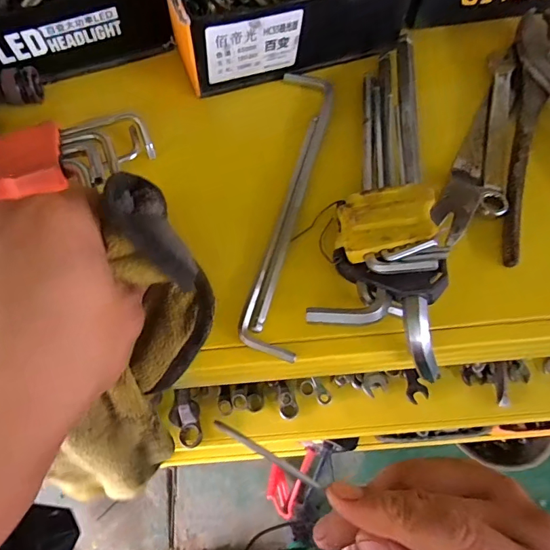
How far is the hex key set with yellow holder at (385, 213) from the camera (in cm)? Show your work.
Endpoints: (402, 36), (435, 381)
True span ≈ 19.4 cm
Span in pixels = √((435 - 402)² + (381 - 36)²) = 347 px
Focal length ≈ 430 px
Depth = focal length · true span / span in pixels = 430 · 19.4 / 347 = 24.0 cm
